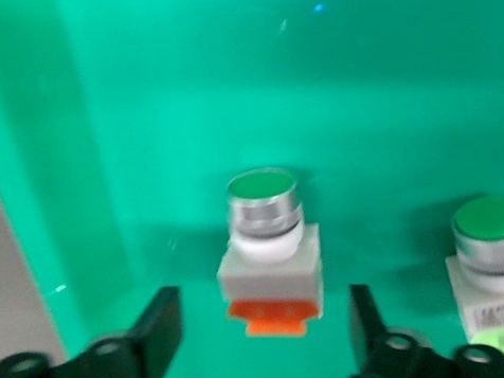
the orange block @ (269, 263) separation from fingertips (centimeters) = 2.7
